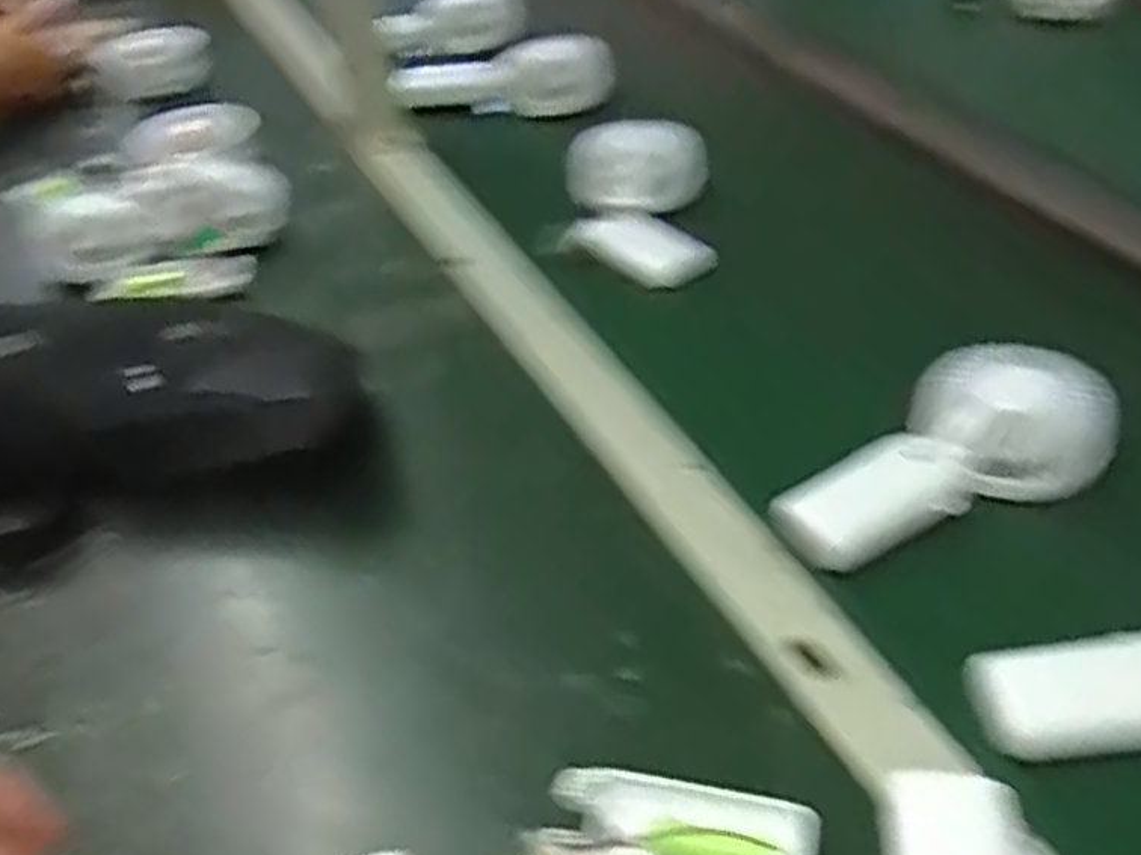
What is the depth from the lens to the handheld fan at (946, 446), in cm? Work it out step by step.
Edges: (767, 511), (1114, 389)
True span parallel to the image plane ≈ 18.8 cm
Span in pixels = √((1114 − 767)² + (511 − 389)²) = 368 px
Focal length ≈ 1060 px
Depth = focal length × true span ÷ span in pixels = 1060 × 18.8 ÷ 368 = 54.2 cm
